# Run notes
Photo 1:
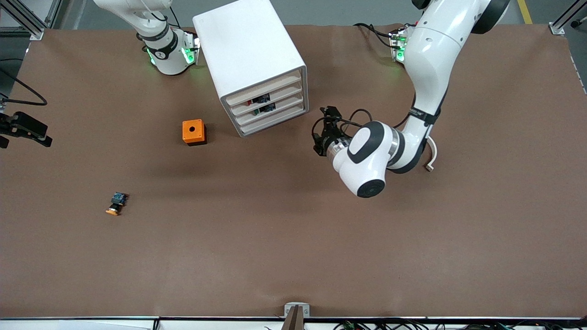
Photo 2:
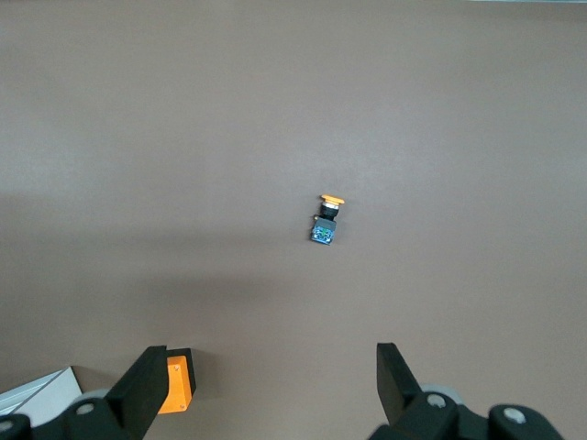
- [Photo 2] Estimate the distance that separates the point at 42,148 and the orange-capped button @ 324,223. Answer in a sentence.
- I'd say 48.5 cm.
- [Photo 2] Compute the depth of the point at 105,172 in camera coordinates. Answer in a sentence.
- The camera is 59.0 cm from the point at 105,172.
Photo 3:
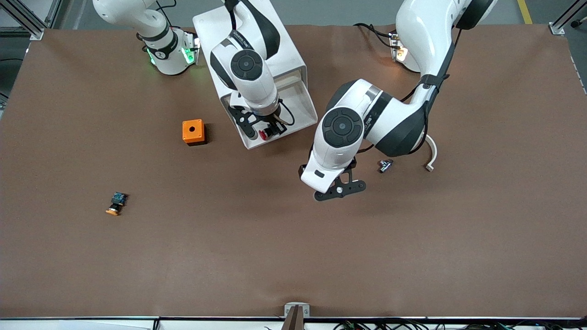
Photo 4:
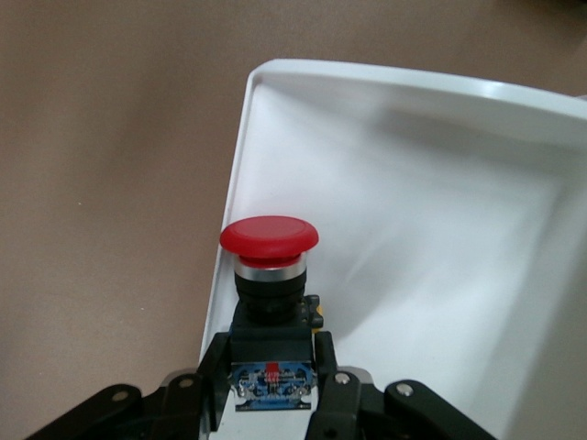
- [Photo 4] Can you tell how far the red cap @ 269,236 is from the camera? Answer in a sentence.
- Its depth is about 13.4 cm.
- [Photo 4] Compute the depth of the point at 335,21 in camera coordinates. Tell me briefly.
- Maybe 27.3 cm.
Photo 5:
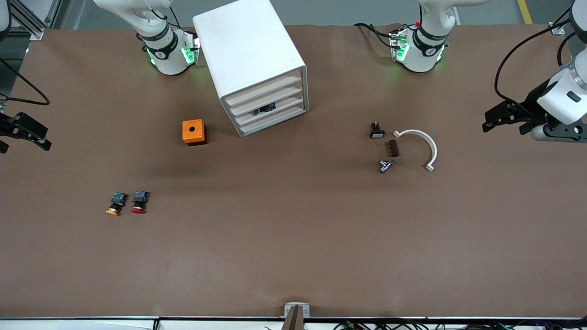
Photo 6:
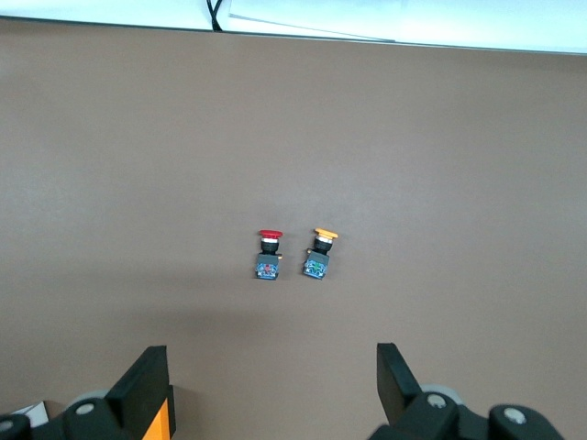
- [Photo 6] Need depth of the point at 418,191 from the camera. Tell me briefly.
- Depth: 59.5 cm.
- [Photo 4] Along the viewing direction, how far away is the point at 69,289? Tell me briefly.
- Maybe 32.0 cm.
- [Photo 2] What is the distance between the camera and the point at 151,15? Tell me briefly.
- 56.9 cm, roughly.
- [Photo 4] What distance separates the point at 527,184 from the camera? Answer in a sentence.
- That's 16.8 cm.
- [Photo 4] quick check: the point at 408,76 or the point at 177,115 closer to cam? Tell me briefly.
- The point at 408,76, I think.
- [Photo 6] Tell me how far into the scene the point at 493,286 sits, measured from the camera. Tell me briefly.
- Roughly 59.2 cm.
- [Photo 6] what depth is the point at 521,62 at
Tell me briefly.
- Looks like 60.2 cm.
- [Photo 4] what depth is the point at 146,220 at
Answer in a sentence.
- The camera is 30.7 cm from the point at 146,220.
